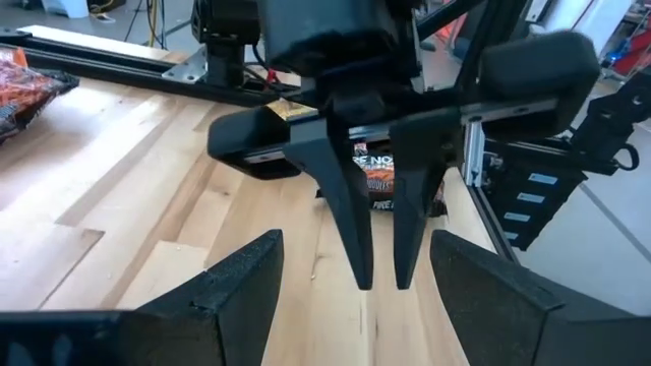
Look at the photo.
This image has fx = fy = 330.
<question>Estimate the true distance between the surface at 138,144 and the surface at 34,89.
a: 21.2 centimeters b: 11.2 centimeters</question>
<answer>b</answer>
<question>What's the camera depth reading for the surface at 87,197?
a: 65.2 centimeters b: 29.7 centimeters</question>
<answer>b</answer>
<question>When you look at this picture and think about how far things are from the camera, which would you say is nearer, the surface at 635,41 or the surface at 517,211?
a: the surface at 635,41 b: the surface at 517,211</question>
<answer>b</answer>
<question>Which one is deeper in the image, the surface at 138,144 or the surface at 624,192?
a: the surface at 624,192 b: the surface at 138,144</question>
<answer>a</answer>
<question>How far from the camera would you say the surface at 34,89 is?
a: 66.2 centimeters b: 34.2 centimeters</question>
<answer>b</answer>
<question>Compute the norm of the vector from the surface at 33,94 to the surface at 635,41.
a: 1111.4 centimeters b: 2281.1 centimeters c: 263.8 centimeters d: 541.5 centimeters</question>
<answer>d</answer>
